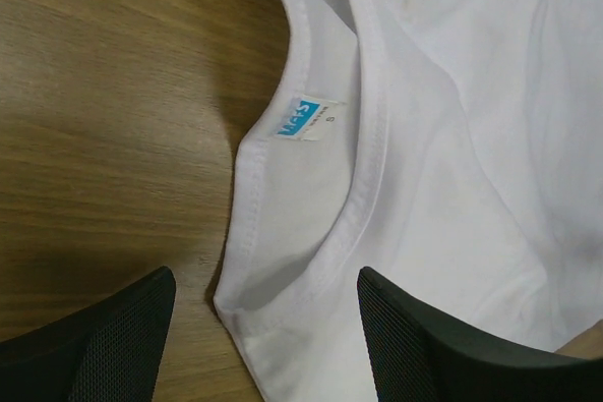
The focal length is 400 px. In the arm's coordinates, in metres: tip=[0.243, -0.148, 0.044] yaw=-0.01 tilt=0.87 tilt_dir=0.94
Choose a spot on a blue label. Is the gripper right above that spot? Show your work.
Blue label: at (308, 108)
Where the gripper would land: (223, 258)
Error right in the picture ≈ 0.028 m
Error up in the picture ≈ 0.063 m
Picture right, in the arm's axes = (cos(yaw), sin(yaw)) = (cos(-0.01), sin(-0.01)) = (1.000, -0.010)
Picture up, in the arm's axes = (-sin(yaw), cos(yaw)) = (0.010, 1.000)
Move = error right * picture right + error up * picture up = 0.028 * (1.000, -0.010) + 0.063 * (0.010, 1.000) = (0.029, 0.063) m
Goal = tip + move = (0.243, -0.148) + (0.029, 0.063) = (0.272, -0.085) m
Distance to move = sqrt(0.029^2 + 0.063^2) = 0.069 m
Lined up (within 0.02 m)? 0.069 >= 0.02, so no
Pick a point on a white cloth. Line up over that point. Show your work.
White cloth: at (453, 177)
Where the gripper would land: (223, 258)
Error right in the picture ≈ 0.151 m
Error up in the picture ≈ 0.030 m
Picture right, in the arm's axes = (cos(yaw), sin(yaw)) = (cos(-0.01), sin(-0.01)) = (1.000, -0.010)
Picture up, in the arm's axes = (-sin(yaw), cos(yaw)) = (0.010, 1.000)
Move = error right * picture right + error up * picture up = 0.151 * (1.000, -0.010) + 0.030 * (0.010, 1.000) = (0.151, 0.028) m
Goal = tip + move = (0.243, -0.148) + (0.151, 0.028) = (0.394, -0.120) m
Distance to move = sqrt(0.151^2 + 0.028^2) = 0.154 m
Lined up already (within 0.02 m)? 0.154 >= 0.02, so no
